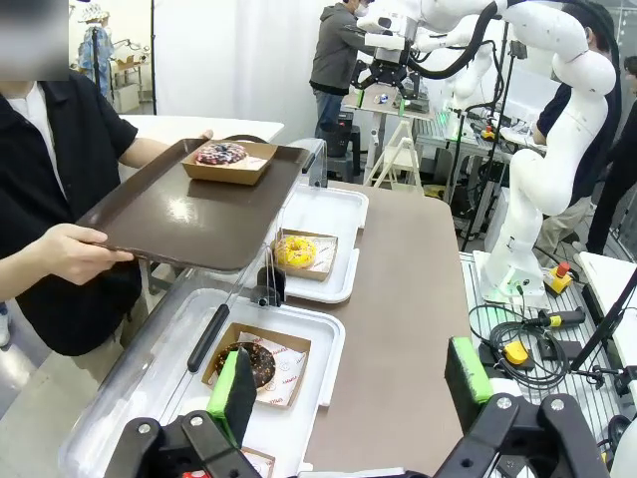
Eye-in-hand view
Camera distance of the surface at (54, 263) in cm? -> ~37.6 centimetres
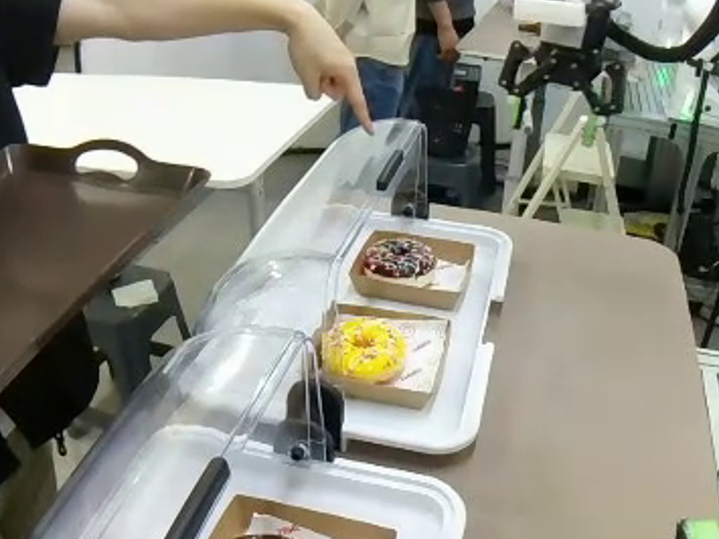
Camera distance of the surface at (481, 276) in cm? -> ~94.6 centimetres
